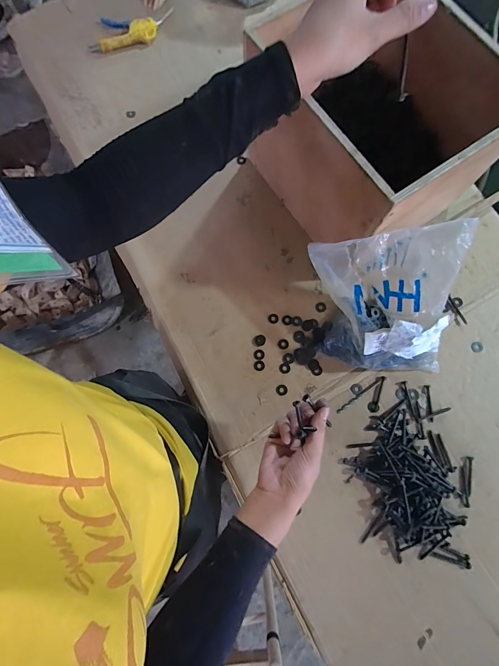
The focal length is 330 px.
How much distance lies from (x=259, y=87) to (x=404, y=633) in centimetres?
71.9

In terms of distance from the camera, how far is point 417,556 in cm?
52.4

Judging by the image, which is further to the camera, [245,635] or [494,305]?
[245,635]

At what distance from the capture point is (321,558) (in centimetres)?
52.6

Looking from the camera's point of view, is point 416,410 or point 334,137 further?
point 416,410

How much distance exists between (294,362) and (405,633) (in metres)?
0.433

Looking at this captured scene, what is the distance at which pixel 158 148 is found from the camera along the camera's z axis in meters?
0.301

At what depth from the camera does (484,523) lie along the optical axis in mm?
537

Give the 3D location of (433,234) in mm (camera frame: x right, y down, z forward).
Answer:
(249, -134, 448)

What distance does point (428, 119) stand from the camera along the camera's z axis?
1.867ft

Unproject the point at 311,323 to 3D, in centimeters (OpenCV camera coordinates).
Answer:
(11.2, -1.7, 60.2)

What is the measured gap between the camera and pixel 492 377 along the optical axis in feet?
1.917

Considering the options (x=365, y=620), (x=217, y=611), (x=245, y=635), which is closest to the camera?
(x=217, y=611)

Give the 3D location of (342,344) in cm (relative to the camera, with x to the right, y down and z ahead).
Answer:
(15.7, 1.9, 55.9)

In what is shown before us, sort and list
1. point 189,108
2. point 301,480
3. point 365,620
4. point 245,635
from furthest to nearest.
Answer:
point 245,635 → point 365,620 → point 301,480 → point 189,108

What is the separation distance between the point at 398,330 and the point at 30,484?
1.507 ft

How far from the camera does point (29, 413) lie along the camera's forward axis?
195mm

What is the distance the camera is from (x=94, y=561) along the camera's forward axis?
7.72 inches

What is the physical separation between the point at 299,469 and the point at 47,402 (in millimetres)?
283

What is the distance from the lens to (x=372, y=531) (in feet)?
1.742

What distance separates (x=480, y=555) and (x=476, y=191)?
0.649 m

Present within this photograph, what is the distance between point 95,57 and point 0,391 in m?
0.868

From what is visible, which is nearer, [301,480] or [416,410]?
[301,480]
